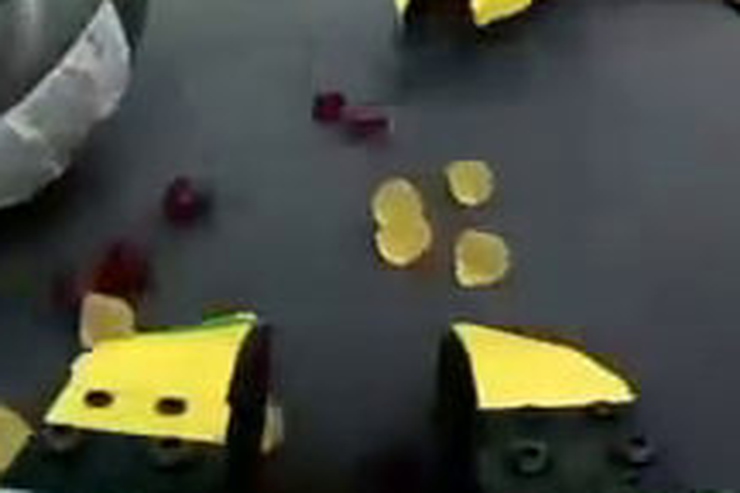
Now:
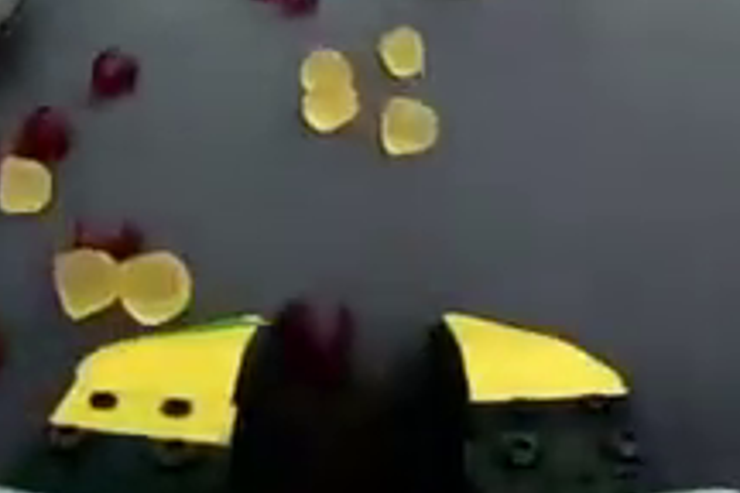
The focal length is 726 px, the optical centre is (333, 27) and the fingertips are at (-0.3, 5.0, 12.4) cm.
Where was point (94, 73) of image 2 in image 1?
[165, 202]
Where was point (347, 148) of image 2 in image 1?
[421, 279]
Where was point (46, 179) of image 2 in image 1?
[128, 317]
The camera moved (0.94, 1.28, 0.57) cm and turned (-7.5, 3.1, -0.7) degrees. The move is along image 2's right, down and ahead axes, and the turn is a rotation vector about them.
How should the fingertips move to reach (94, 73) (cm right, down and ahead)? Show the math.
Match in image 1: (165, 202)
Lens distortion: too large to triangulate
Depth by eye ≈ 22.7 cm
Right of the camera ≈ -7.8 cm
Down from the camera ≈ 1.5 cm
Offset = (right, down, depth) - fingertips = (-7.8, 1.5, 22.7) - (-0.3, 5.0, 12.4) = (-7.5, -3.5, 10.3) cm
Would closing now pinch that exact spot? no
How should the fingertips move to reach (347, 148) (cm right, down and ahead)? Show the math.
Match in image 1: (421, 279)
Lens distortion: too large to triangulate
Depth by eye ≈ 19.7 cm
Right of the camera = (x - centre x) × depth / focal length = (347 - 333) × 19.7 / 726 = 0.4 cm
Down from the camera = (y - centre y) × depth / focal length = (148 - 27) × 19.7 / 726 = 3.3 cm
Offset = (right, down, depth) - fingertips = (0.4, 3.3, 19.7) - (-0.3, 5.0, 12.4) = (0.7, -1.7, 7.3) cm
Would closing now pinch that exact spot? no
